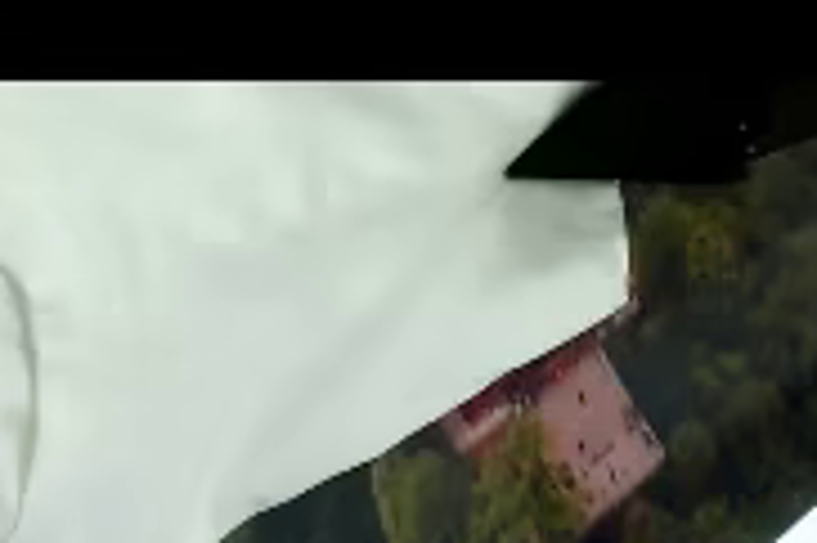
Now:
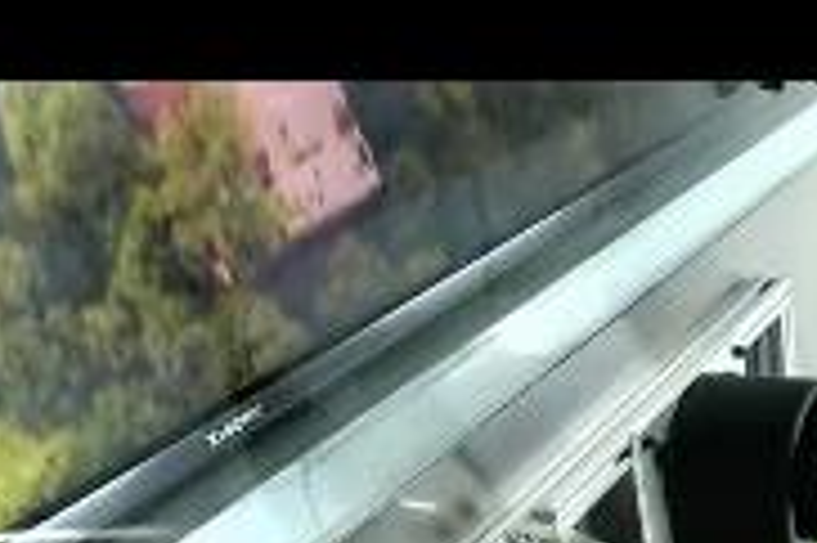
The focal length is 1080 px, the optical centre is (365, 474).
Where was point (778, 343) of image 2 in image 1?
out of view
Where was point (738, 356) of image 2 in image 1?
out of view
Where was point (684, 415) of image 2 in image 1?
out of view
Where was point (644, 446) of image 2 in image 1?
out of view
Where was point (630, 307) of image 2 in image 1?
out of view
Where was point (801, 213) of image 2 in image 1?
out of view
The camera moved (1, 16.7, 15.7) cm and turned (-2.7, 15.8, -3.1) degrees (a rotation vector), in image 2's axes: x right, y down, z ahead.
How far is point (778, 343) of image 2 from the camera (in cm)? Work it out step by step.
In image 1: out of view, so can't triangulate
Depth by eye ≈ 74.0 cm
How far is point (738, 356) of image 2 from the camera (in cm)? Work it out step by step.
In image 1: out of view, so can't triangulate
Depth by eye ≈ 68.0 cm
